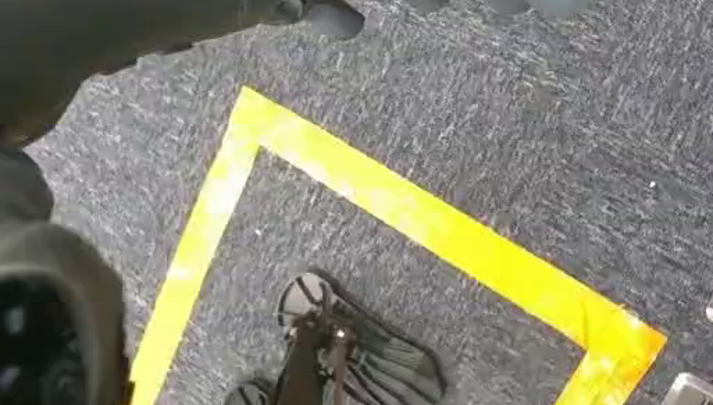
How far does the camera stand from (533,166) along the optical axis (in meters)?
0.572

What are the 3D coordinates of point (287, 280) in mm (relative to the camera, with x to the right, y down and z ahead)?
(-77, 89, 717)

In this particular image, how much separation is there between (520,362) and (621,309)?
0.390 ft

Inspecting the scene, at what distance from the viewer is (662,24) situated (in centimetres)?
49.7

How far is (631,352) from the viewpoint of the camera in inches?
21.54

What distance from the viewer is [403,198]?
25.18 inches

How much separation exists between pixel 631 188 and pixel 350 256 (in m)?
0.309

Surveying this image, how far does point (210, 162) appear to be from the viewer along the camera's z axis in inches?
29.50

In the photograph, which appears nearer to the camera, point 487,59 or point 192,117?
point 487,59

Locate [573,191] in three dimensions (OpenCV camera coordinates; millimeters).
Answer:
(210, -11, 556)

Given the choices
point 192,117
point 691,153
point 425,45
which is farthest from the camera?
point 192,117

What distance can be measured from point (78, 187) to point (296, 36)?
379 mm

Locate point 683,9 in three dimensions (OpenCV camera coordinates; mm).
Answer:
(291, -173, 487)

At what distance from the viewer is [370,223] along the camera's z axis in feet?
2.166

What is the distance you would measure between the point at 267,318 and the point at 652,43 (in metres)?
0.520

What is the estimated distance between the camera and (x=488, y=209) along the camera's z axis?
600mm

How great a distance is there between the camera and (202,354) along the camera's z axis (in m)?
0.795

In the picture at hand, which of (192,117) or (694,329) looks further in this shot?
(192,117)

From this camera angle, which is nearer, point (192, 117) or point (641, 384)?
point (641, 384)

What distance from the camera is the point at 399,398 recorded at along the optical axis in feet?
2.160

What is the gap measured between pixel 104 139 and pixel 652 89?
66.7 cm

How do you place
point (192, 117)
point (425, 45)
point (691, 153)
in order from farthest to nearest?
point (192, 117)
point (425, 45)
point (691, 153)

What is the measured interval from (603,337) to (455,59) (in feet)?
1.029
